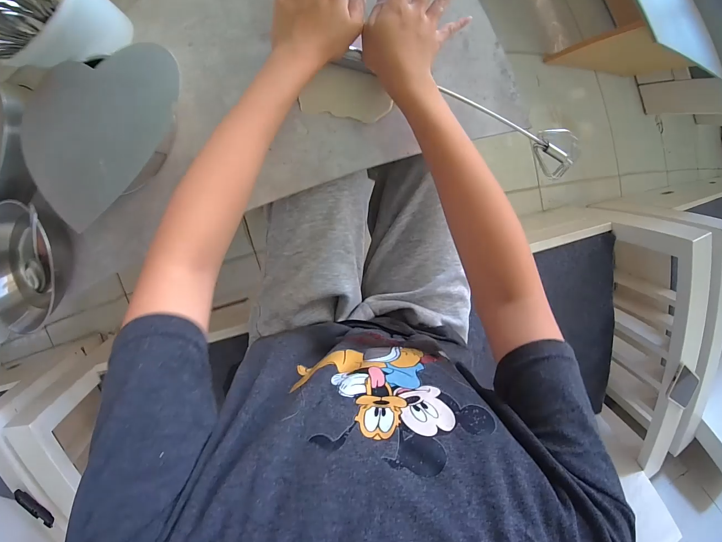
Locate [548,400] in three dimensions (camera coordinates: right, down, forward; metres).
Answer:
(0.130, 0.082, 0.193)

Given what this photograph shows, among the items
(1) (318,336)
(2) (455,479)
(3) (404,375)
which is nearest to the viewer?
(2) (455,479)

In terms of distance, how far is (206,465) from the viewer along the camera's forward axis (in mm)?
152

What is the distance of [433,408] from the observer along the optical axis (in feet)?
0.704

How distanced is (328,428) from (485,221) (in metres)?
0.188

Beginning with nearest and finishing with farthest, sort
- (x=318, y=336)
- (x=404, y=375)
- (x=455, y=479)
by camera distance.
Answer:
(x=455, y=479), (x=404, y=375), (x=318, y=336)

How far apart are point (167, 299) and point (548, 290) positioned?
0.650m

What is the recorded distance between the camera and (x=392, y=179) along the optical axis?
1.497 ft

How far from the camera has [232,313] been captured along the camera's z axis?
722 millimetres

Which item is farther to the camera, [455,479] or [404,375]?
[404,375]

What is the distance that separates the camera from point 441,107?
10.50 inches

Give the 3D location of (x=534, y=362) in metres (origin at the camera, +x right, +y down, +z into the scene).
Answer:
(0.125, 0.060, 0.211)

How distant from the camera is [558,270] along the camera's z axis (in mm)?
610

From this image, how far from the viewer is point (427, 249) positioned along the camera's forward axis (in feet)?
1.468

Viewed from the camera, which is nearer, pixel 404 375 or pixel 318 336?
pixel 404 375

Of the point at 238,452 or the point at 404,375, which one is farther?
the point at 404,375

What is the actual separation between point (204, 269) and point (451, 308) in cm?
34.6

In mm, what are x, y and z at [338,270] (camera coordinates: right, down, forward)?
(-25, -1, 382)

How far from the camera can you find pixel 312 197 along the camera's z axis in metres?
0.362

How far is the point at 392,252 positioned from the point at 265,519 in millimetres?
374

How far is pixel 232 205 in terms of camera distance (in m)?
0.235

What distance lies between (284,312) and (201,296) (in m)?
0.185

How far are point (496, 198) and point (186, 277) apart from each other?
0.775 ft
